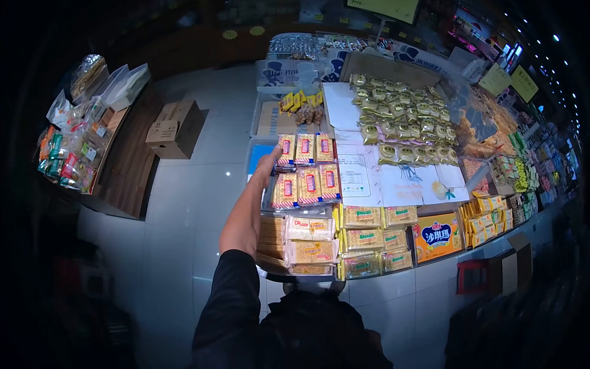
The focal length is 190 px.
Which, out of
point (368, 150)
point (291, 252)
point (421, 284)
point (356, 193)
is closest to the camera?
point (291, 252)

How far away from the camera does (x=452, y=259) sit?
116.8cm

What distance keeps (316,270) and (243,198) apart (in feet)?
1.043

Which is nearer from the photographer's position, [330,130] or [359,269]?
[359,269]

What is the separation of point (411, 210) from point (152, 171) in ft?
6.456

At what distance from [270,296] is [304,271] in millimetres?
854

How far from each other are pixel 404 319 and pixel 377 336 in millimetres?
940

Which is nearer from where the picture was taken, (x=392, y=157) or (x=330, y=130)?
(x=392, y=157)

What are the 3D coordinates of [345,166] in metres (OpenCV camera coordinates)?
(0.154, -0.054, 0.565)

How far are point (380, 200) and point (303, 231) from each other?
243 mm

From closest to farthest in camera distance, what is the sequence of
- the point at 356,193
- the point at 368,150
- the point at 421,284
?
the point at 356,193 → the point at 368,150 → the point at 421,284

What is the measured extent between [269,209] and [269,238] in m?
0.096

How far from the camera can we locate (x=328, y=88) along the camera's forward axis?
27.96 inches

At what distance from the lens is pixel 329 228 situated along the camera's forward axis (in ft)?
1.704

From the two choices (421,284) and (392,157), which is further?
(421,284)

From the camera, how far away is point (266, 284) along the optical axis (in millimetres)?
1189

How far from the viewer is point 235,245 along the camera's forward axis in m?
0.348

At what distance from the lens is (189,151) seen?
1524 mm

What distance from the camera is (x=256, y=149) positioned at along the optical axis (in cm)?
71.1

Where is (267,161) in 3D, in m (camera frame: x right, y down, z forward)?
(-0.078, -0.066, 0.534)

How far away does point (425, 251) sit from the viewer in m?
0.545

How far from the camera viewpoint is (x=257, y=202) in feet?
1.498

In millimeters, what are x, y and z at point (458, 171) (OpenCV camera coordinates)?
(669, -52, 570)
